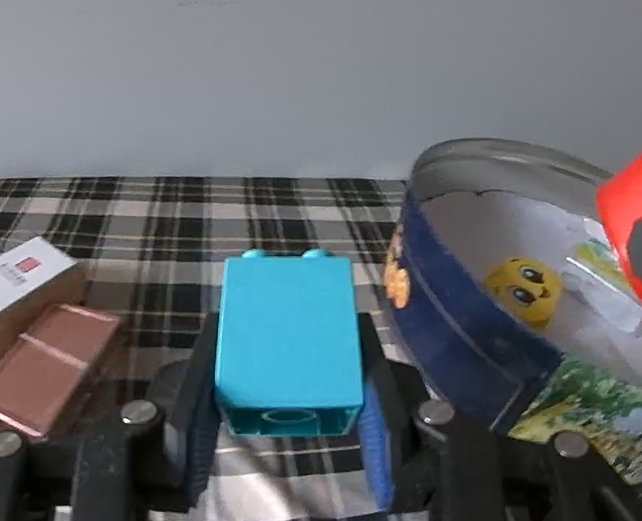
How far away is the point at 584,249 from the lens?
281mm

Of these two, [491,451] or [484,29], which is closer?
[491,451]

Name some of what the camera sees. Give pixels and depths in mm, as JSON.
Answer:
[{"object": "white box", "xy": [4, 299], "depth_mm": 177}, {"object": "yellow smiling-face block", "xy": [523, 288], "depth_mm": 226}, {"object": "pinkish-brown flat case", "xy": [46, 365], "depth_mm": 165}, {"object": "turquoise building block", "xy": [288, 337], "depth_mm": 97}, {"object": "plaid-covered bench", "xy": [226, 217], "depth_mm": 312}]

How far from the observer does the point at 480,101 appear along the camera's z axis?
37.5 cm

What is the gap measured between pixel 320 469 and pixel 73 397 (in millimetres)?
105

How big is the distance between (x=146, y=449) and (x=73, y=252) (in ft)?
0.728

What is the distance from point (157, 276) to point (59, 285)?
62 millimetres

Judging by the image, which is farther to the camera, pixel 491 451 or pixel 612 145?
pixel 612 145

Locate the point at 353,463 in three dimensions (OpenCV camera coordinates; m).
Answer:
(0.015, 0.085, 0.177)

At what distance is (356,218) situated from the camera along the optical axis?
0.335 metres

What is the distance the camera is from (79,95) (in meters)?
0.293

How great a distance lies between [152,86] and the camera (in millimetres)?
305

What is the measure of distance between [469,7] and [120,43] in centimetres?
28.1

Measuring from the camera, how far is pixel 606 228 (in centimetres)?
11.1

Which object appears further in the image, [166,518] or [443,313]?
[443,313]

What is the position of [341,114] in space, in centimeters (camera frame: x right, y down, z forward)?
(1.8, -11.8, 35.4)

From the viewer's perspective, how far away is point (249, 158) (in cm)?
35.8

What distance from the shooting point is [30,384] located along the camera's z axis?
15.5 cm
